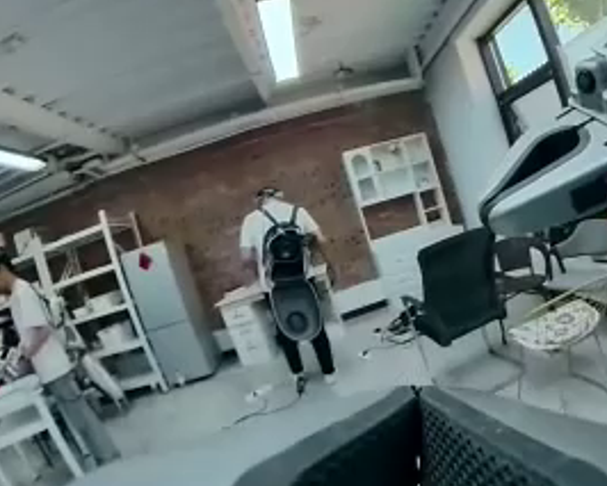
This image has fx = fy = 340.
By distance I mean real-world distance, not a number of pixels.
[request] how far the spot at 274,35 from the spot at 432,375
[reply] 3.29 meters
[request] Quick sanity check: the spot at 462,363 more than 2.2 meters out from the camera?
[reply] Yes
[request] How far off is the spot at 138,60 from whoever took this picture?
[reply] 3.36 meters
